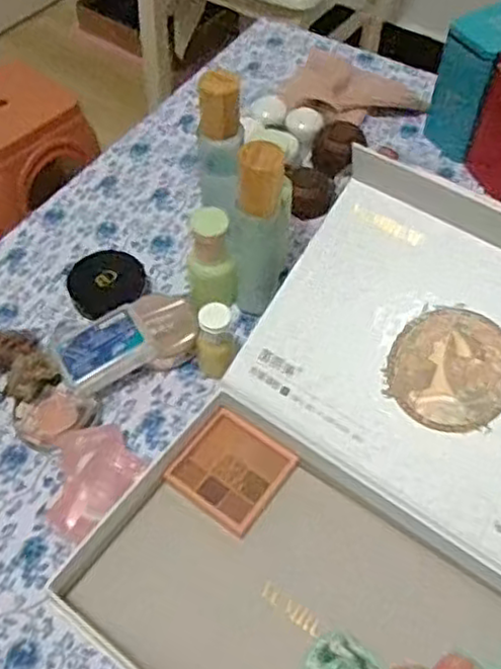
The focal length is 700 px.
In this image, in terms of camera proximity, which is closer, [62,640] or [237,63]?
[62,640]

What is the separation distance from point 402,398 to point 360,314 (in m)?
0.071

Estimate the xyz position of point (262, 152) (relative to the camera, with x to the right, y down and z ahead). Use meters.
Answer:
(0.009, -0.135, 0.511)

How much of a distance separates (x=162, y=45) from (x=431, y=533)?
1336 millimetres

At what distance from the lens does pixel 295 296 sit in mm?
552

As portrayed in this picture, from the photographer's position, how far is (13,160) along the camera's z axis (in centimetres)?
124.5

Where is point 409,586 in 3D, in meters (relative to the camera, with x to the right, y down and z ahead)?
(0.140, 0.223, 0.634)

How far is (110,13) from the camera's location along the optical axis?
1.996 metres

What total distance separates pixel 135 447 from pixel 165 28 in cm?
122.9

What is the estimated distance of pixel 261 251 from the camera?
0.591 metres

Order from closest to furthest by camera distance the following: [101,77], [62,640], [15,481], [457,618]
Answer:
1. [62,640]
2. [15,481]
3. [457,618]
4. [101,77]

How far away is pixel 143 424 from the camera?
578 mm

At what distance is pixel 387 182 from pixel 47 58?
172.3 centimetres

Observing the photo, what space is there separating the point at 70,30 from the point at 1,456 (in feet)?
5.813

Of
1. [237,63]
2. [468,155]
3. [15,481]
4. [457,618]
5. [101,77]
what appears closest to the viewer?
[15,481]

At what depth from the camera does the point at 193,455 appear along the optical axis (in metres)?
0.548

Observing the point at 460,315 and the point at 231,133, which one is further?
the point at 231,133

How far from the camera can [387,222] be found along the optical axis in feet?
1.822

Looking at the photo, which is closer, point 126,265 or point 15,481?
point 15,481

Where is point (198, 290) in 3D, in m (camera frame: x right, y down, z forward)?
(-0.047, -0.040, 0.627)

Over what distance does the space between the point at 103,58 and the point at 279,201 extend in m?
1.724

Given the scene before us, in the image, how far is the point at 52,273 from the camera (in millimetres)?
667

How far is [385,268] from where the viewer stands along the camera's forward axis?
545 mm
